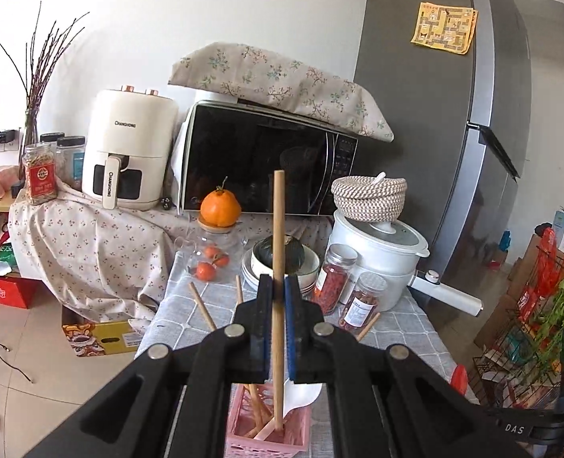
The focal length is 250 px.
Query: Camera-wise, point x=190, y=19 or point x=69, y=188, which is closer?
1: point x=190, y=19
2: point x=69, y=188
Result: 2
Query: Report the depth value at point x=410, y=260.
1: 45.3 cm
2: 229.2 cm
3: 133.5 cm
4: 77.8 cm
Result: 1
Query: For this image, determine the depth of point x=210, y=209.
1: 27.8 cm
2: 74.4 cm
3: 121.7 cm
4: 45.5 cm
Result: 4
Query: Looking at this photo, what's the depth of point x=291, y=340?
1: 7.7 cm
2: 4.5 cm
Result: 1
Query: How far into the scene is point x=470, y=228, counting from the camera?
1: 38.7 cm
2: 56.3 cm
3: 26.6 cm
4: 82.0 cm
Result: 2
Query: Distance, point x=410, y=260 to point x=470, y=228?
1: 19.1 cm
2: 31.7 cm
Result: 2
